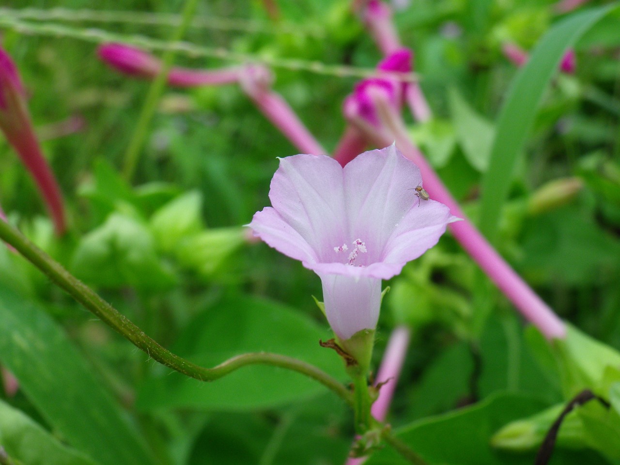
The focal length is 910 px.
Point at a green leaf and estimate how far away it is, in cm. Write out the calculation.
Location: (526, 109)
Edges: (482, 230), (573, 14)
Size in pixels = √((573 − 482)² + (230 − 14)²) = 234 px
True size ≈ 2.6 cm
Depth = focal length × true size / size in pixels = 910 × 2.6 / 234 = 10.1 cm
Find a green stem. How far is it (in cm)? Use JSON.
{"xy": [361, 403], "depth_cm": 7.3}
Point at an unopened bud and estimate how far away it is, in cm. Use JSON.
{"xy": [539, 430], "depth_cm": 8.7}
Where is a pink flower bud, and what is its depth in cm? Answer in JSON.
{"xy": [130, 60], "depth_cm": 13.1}
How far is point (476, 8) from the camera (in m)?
0.14
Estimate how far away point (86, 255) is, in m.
0.10
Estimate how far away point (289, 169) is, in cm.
7.2
